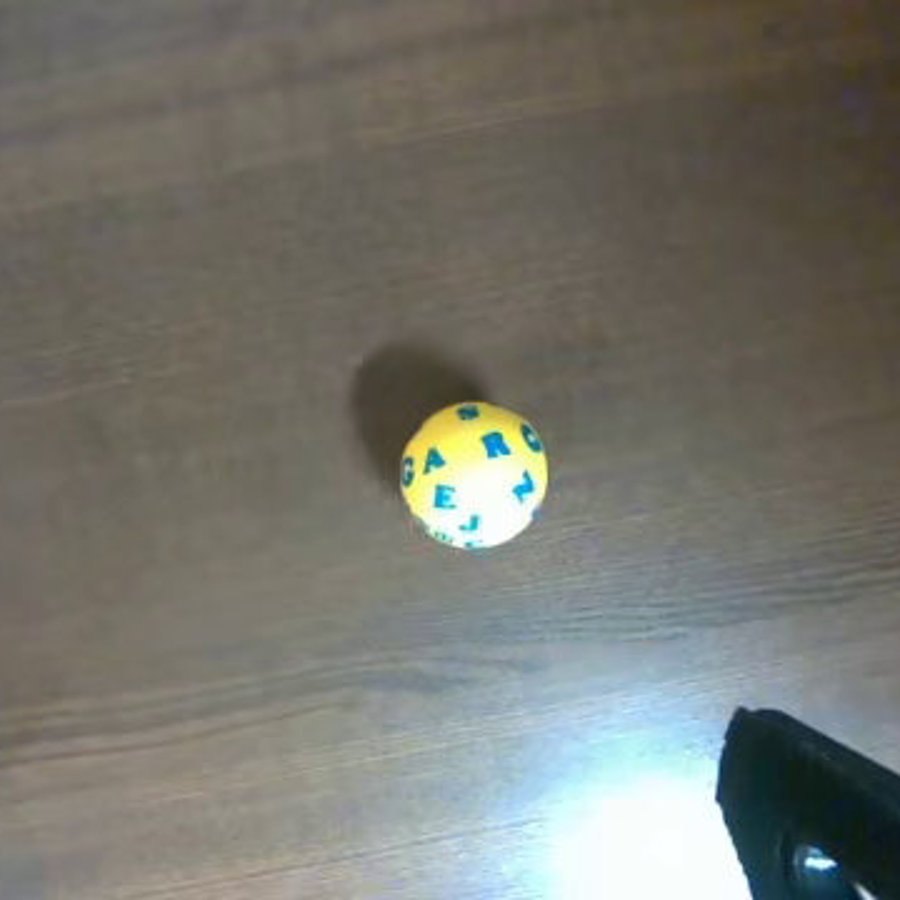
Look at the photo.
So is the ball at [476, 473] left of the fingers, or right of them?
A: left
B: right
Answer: B
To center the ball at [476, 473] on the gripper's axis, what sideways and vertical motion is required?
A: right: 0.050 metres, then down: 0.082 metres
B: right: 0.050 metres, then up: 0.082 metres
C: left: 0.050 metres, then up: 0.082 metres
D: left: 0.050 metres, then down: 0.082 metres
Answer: A
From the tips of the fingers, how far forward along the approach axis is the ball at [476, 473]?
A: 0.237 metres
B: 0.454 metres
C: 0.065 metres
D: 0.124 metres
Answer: A
